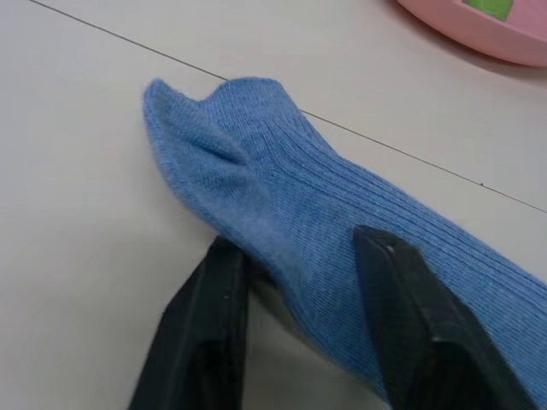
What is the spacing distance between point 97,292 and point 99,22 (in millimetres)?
119

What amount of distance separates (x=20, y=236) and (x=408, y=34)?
237 millimetres

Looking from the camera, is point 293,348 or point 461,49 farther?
point 461,49

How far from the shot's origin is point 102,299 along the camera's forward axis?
3.18 inches

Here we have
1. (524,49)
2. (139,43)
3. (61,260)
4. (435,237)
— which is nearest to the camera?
(61,260)

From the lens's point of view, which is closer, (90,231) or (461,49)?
(90,231)

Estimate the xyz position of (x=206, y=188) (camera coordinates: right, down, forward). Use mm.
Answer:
(-17, -4, 86)

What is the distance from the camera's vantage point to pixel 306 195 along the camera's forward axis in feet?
0.341

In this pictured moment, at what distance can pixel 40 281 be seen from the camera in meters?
0.081

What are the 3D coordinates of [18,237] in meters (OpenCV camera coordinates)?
(-0.065, 0.009, 0.085)

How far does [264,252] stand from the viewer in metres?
0.081

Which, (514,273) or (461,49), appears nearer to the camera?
(514,273)

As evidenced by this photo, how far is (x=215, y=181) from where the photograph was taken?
0.292 ft

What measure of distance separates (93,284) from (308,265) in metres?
0.055

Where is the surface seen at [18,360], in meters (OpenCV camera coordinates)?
(-0.054, 0.033, 0.071)

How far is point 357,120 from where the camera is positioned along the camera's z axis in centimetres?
14.8

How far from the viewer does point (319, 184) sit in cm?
10.6

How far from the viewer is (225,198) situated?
0.289ft

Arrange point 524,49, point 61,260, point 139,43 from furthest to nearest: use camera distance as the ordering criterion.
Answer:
1. point 524,49
2. point 139,43
3. point 61,260

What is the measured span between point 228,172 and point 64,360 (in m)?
0.058

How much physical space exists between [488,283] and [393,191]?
0.039 meters

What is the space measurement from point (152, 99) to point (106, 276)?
1.87 inches

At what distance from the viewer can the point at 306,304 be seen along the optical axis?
0.087 metres
